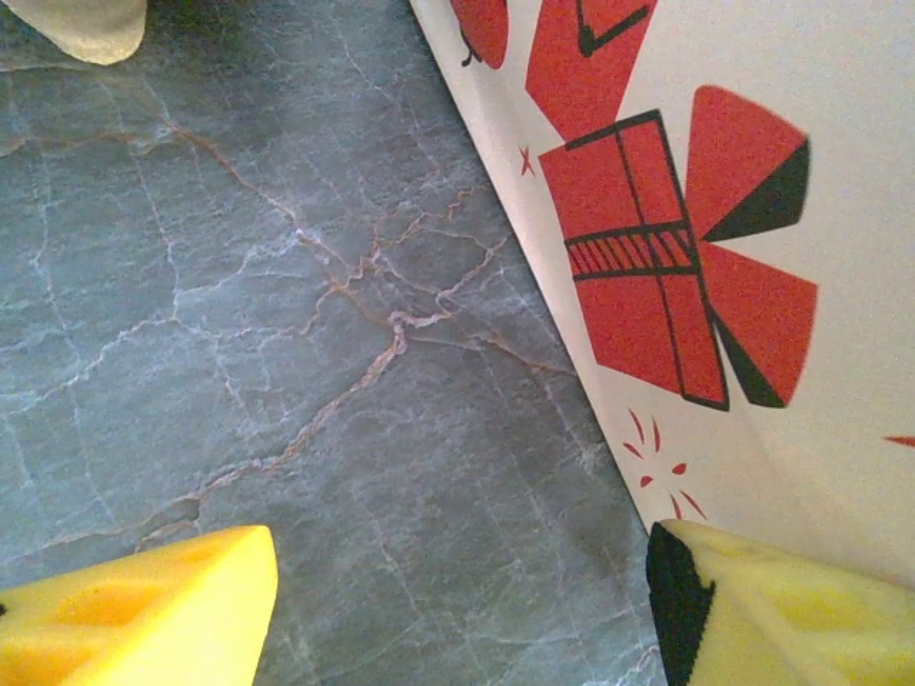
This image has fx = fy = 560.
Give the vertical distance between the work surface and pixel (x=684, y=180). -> 5.9 centimeters.
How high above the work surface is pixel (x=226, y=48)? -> 0.0 centimeters.
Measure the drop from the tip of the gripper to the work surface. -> 2.4 centimeters.
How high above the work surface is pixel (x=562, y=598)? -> 0.0 centimeters.
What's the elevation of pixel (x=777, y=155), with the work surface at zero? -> 7.4 centimeters.
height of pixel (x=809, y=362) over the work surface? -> 6.4 centimeters.
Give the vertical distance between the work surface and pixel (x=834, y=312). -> 7.1 centimeters.
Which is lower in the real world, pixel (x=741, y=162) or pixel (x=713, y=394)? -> Pixel (x=713, y=394).
